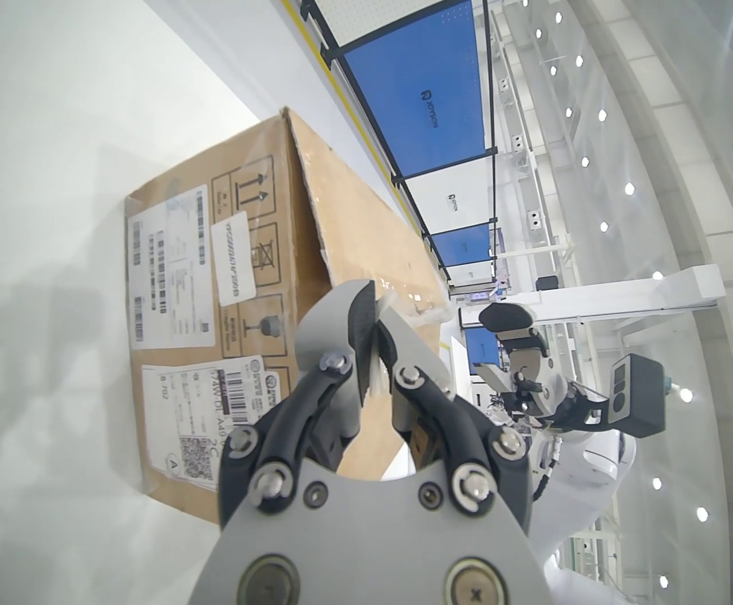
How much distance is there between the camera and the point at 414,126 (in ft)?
8.134

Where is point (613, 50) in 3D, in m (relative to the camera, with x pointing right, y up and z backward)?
(4.299, 4.565, -4.313)

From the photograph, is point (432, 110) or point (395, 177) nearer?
point (432, 110)

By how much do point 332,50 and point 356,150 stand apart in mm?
683

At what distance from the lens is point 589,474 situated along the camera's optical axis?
32.5 cm

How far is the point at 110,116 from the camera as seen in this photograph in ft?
0.645

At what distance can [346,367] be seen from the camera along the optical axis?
0.091 m

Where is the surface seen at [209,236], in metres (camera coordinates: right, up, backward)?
(-0.100, 0.040, -0.162)

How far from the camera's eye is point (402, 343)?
0.335 ft

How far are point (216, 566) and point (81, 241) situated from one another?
0.777ft

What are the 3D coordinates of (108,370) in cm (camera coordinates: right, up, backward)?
(-19.2, -5.0, -18.6)

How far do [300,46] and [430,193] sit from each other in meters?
2.121

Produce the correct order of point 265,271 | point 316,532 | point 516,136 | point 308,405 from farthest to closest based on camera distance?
point 516,136
point 265,271
point 308,405
point 316,532

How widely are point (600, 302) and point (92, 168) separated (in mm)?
6034

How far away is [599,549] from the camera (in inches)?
182.51

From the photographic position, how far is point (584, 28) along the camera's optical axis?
4.534m

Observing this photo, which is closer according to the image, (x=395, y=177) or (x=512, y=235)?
(x=395, y=177)

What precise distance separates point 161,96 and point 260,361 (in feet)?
0.898

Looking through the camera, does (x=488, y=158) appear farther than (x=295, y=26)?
Yes

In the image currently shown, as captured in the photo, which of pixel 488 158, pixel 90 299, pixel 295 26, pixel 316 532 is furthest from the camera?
pixel 488 158

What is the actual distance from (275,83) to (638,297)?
5.788 m

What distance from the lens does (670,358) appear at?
4.478m

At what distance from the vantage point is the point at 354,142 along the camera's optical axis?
221.8 cm
